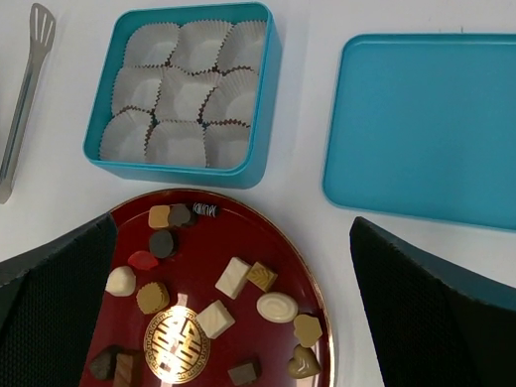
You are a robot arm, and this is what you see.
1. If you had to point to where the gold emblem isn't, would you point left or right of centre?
right
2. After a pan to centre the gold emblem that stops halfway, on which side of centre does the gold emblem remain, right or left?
left
